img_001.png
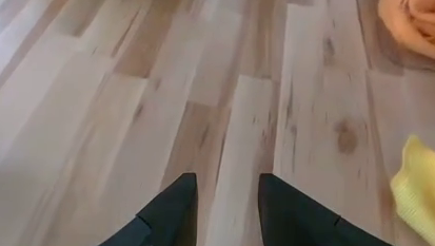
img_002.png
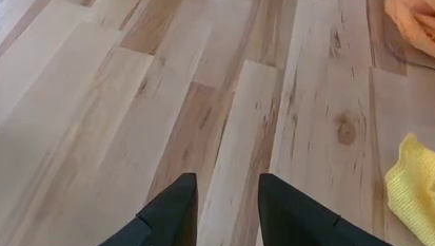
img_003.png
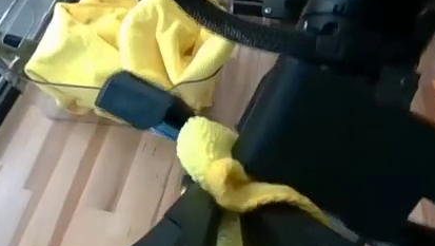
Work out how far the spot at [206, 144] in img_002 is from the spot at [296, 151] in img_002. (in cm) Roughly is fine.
Around 8 centimetres
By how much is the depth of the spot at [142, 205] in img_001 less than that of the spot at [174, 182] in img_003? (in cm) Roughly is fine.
11 centimetres
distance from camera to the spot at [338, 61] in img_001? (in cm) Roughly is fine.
Around 39 centimetres
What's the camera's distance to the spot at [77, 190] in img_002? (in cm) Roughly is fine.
Around 25 centimetres
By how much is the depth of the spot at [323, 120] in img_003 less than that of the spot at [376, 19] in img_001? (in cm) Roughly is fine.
32 centimetres
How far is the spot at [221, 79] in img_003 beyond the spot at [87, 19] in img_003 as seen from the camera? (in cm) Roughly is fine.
Around 10 centimetres
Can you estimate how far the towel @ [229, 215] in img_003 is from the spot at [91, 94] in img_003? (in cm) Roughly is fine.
Around 30 centimetres
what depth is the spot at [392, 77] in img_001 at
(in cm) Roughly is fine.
Around 38 centimetres
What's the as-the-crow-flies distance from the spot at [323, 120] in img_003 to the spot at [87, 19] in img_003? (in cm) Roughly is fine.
Around 30 centimetres
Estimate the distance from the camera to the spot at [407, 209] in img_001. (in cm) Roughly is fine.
Around 26 centimetres
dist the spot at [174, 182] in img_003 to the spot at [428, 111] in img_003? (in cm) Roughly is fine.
Around 31 centimetres
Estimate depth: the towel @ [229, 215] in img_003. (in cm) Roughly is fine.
Around 9 centimetres
